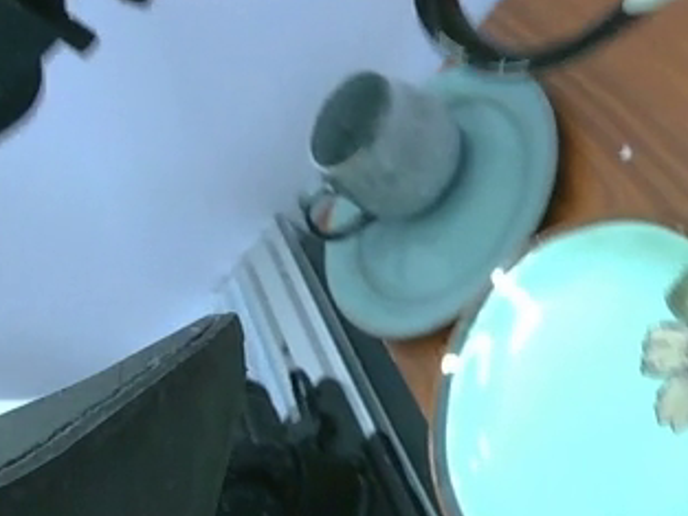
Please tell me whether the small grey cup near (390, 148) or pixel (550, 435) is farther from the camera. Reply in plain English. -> the small grey cup near (390, 148)
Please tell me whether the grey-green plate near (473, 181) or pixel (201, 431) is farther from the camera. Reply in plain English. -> the grey-green plate near (473, 181)
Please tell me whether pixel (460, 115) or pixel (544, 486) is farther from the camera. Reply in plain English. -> pixel (460, 115)
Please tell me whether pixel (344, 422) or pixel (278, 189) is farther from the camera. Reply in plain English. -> pixel (278, 189)
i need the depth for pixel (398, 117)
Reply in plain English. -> That's 58.9 cm.
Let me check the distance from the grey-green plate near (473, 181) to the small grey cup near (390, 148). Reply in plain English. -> It comes to 7.2 cm.
